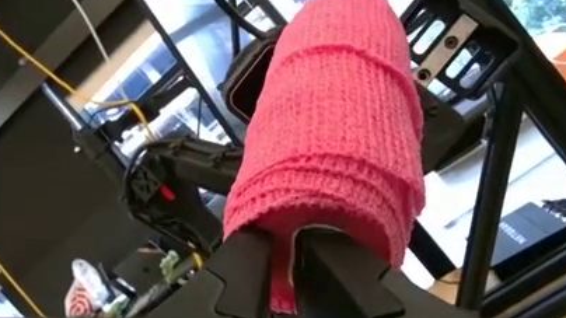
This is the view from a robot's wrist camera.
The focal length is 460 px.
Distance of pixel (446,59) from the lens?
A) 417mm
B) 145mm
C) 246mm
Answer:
C) 246mm
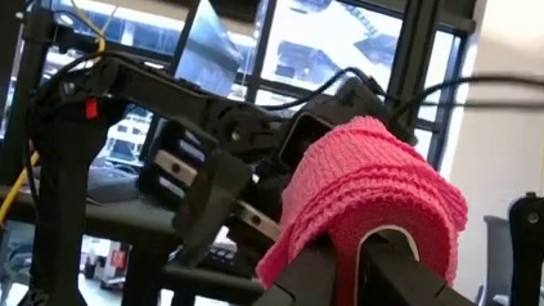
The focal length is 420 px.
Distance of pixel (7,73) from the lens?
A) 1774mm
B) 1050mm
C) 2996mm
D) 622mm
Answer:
C) 2996mm
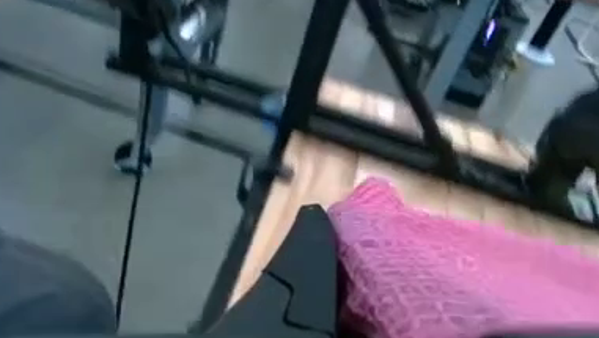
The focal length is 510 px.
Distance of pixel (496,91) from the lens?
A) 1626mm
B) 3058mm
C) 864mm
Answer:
B) 3058mm
